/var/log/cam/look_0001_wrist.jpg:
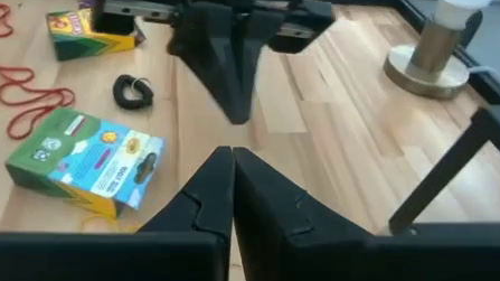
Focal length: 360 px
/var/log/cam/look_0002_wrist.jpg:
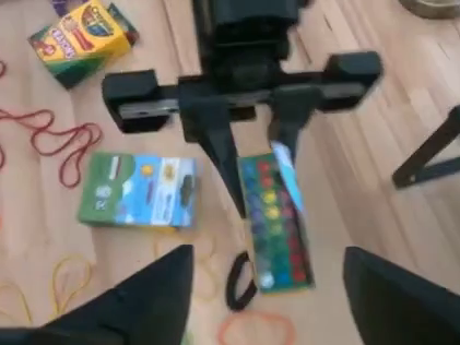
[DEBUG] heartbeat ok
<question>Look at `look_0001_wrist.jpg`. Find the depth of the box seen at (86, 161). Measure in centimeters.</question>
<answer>about 29.3 cm</answer>
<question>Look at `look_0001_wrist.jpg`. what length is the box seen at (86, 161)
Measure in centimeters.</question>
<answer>about 11.2 cm</answer>
